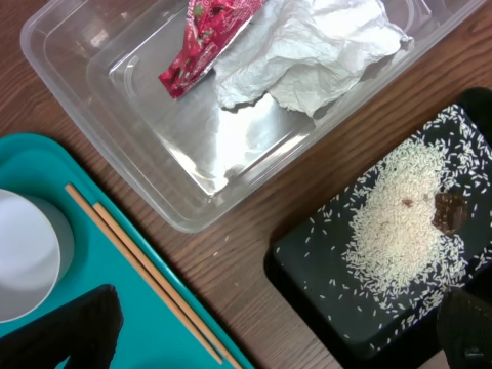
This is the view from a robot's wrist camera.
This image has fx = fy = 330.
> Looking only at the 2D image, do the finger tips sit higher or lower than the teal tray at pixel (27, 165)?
lower
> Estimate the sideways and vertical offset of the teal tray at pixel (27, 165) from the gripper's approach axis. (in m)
0.249 metres left / 0.048 metres down
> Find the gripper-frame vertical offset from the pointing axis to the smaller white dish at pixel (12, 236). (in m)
0.111 metres down
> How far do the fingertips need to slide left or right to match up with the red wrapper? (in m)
0.054 metres left
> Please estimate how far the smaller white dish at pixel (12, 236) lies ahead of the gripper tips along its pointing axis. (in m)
0.200 metres
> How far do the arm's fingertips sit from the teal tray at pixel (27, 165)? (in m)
0.342 metres
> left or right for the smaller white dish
left
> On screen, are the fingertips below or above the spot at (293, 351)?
above
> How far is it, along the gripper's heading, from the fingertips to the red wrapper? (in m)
0.248 metres
